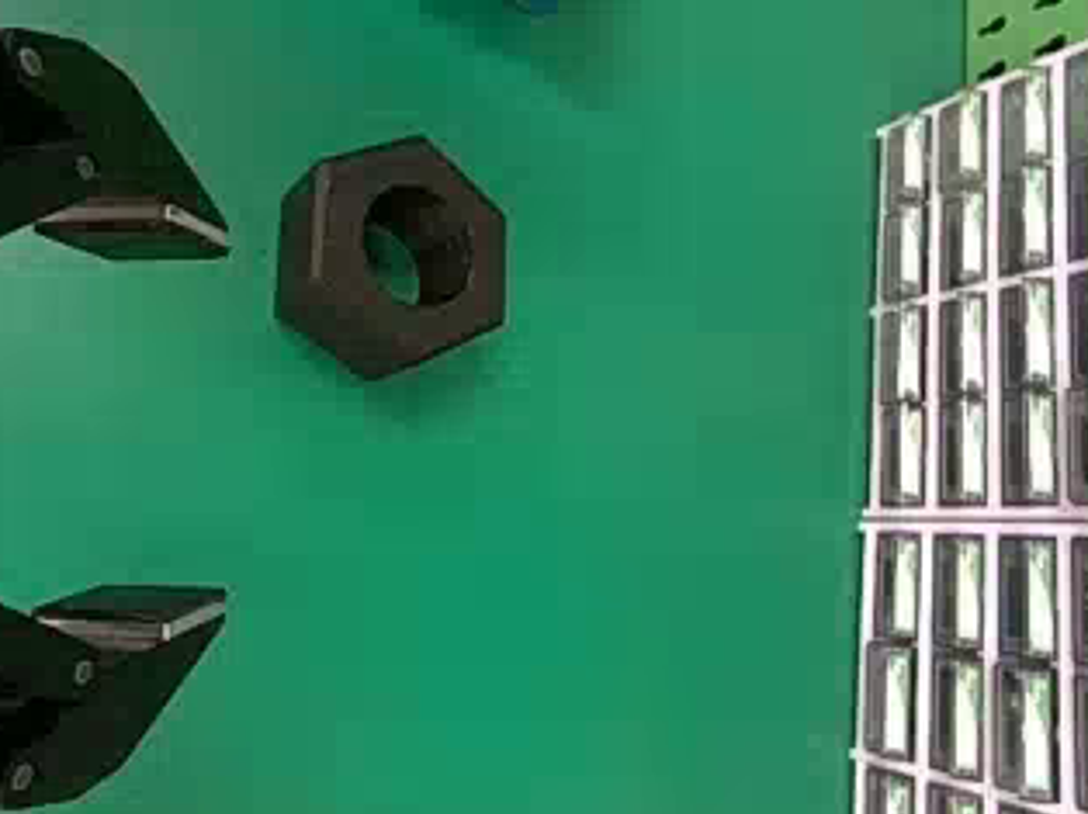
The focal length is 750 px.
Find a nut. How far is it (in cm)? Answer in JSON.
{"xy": [393, 188], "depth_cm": 29.7}
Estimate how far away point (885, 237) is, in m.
0.598
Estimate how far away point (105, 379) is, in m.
0.273
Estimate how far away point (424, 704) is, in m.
0.339
